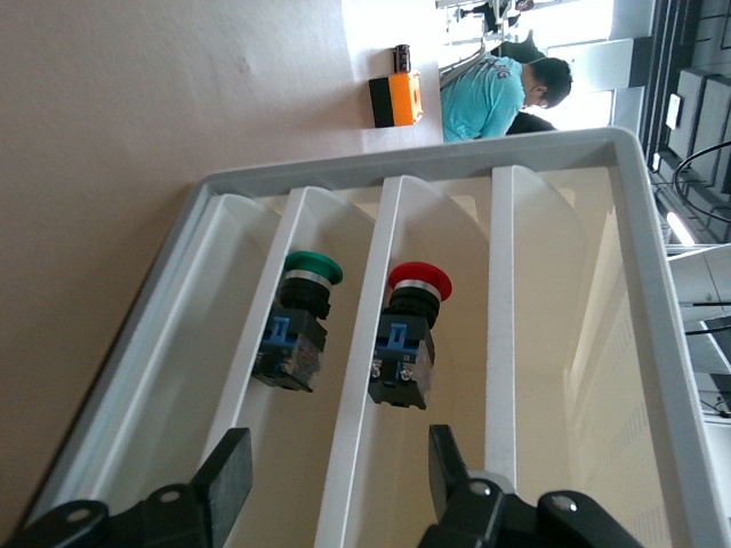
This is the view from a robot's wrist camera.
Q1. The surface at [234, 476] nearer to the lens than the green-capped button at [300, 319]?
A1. Yep.

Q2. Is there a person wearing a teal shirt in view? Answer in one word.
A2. Yes

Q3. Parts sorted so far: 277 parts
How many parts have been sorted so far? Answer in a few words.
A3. 277 parts

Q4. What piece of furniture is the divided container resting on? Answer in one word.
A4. Table

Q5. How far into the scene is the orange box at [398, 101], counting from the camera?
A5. Roughly 0.690 m.

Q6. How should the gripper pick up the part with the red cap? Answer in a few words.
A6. Grip its black body gently

